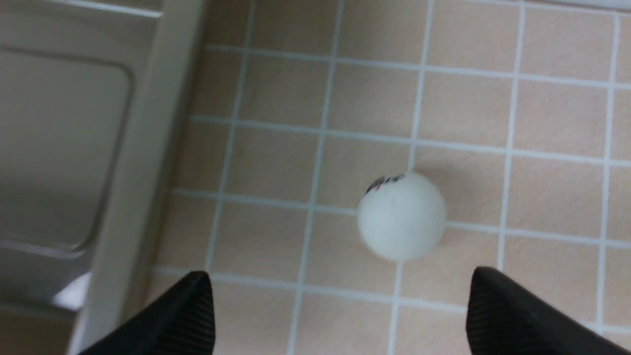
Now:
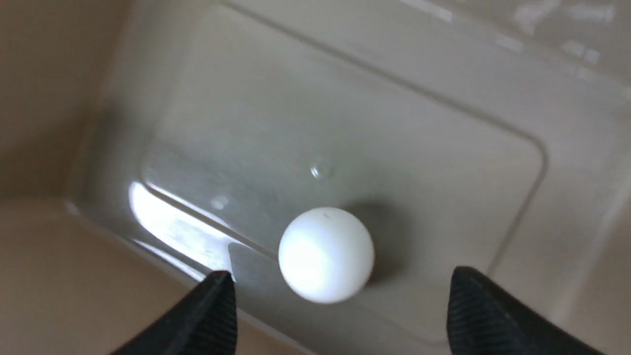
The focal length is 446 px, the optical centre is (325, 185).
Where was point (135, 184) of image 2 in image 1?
out of view
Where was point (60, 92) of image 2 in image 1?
out of view
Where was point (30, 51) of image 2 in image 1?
out of view
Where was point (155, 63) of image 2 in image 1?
out of view
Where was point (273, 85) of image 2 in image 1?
out of view
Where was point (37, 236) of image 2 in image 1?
out of view
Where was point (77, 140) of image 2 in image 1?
out of view
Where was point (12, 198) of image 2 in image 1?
out of view
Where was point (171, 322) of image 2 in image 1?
on the gripper
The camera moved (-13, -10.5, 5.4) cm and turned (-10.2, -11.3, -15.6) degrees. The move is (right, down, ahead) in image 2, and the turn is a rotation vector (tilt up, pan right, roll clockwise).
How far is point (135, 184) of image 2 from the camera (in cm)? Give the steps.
Same point in image 1: out of view, so can't triangulate
Estimated depth ~ 22.4 cm
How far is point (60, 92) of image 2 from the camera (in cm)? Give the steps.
Same point in image 1: out of view, so can't triangulate
Estimated depth ~ 20.8 cm
